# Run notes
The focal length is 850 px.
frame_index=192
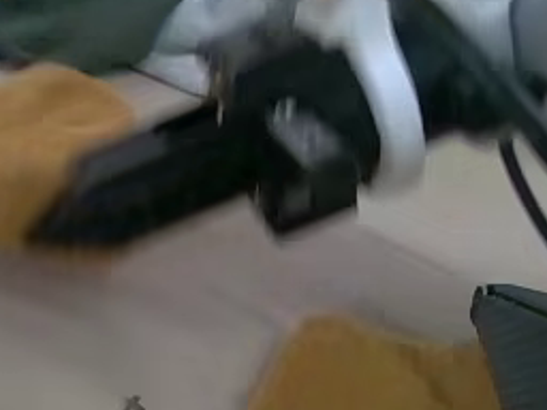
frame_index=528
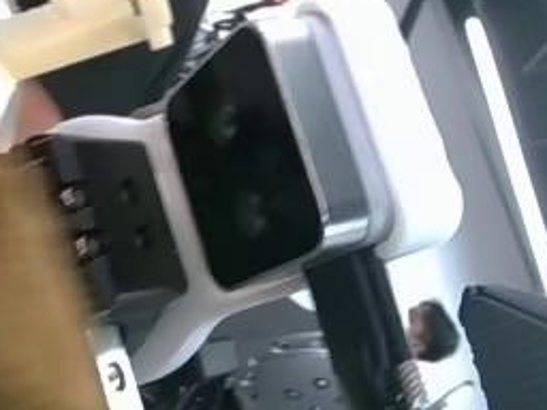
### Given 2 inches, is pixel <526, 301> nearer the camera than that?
No.

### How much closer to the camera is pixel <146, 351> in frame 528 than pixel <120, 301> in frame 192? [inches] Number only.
3.1

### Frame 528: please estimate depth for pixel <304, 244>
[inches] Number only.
5.7

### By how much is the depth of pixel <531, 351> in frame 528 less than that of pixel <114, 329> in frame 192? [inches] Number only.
6.2

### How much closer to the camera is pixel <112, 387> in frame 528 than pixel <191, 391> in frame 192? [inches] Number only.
3.0

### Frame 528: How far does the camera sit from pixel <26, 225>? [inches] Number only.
3.5

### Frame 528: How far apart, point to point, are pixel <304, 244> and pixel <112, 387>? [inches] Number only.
2.1

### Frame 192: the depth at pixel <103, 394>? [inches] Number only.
9.0

